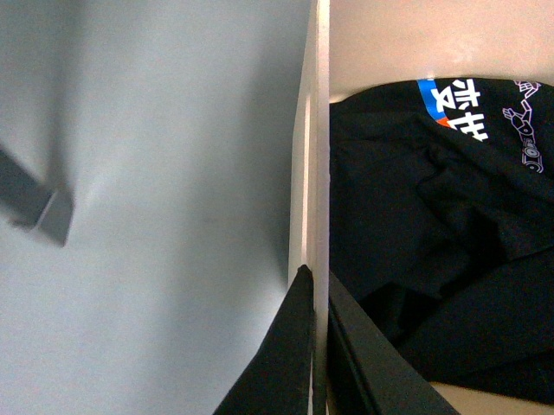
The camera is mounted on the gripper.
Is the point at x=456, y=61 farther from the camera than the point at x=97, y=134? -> No.
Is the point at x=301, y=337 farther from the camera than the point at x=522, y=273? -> No.
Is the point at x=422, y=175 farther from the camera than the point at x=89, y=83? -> No.
